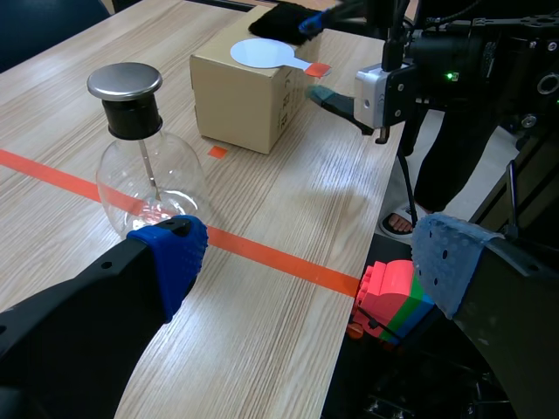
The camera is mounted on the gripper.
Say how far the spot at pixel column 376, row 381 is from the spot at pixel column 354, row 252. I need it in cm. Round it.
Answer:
19 cm
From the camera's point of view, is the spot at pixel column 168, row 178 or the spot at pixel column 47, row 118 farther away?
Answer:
the spot at pixel column 47, row 118
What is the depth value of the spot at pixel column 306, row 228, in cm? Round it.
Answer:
36 cm
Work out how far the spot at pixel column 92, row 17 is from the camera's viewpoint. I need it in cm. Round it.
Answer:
65 cm
